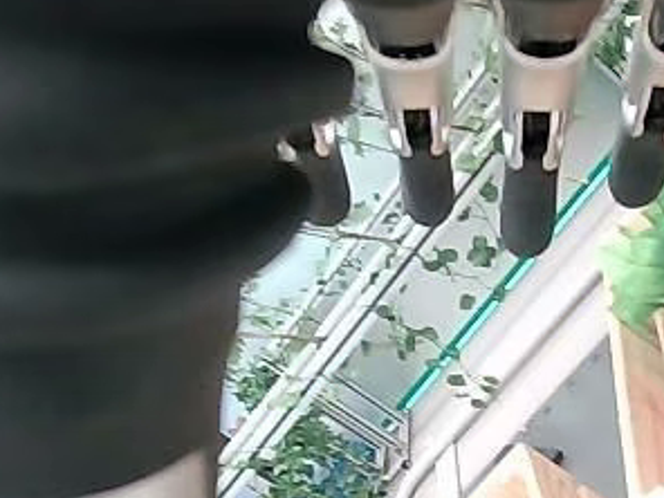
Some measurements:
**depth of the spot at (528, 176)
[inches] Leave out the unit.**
6.1

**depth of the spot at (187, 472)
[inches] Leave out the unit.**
2.7

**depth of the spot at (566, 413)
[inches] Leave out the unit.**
28.2

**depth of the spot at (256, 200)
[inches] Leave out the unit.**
2.6

